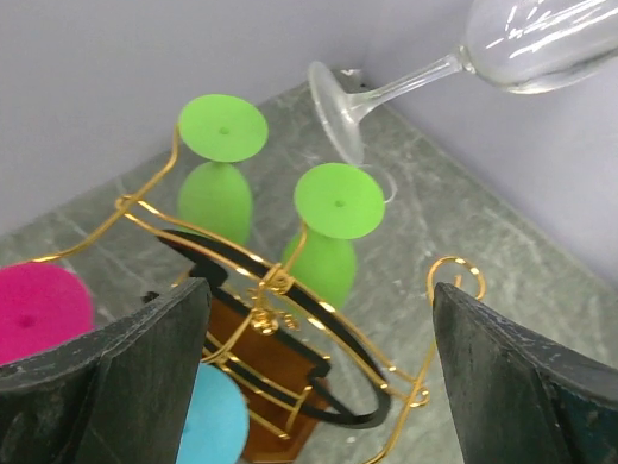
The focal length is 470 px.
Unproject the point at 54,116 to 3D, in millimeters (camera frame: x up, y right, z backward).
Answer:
(132, -290, -536)

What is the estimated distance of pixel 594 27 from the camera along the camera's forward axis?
0.23 m

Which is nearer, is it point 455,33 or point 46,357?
point 46,357

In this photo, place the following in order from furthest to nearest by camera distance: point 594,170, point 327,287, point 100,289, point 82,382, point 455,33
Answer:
point 455,33 → point 594,170 → point 100,289 → point 327,287 → point 82,382

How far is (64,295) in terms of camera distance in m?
0.30

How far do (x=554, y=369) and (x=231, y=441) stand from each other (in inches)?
9.24

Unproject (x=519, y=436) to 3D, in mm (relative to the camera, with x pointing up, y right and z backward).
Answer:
(-37, 38, -82)

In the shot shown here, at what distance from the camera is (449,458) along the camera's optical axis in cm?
55.4

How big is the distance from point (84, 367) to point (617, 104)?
0.76m

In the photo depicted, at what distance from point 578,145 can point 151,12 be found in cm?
63.1

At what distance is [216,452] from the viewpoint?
271mm

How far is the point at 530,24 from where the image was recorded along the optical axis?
231mm

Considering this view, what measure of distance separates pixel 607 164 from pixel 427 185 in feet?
0.90

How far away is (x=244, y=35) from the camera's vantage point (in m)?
0.67

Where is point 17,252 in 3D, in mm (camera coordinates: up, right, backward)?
(-26, -368, -594)

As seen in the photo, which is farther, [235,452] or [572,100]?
[572,100]

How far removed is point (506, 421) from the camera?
0.09 m

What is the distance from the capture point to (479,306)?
0.12 m

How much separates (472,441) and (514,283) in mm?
667

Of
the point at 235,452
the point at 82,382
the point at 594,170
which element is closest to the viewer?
the point at 82,382

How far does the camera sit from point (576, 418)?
0.07 metres

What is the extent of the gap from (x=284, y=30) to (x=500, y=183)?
464 millimetres
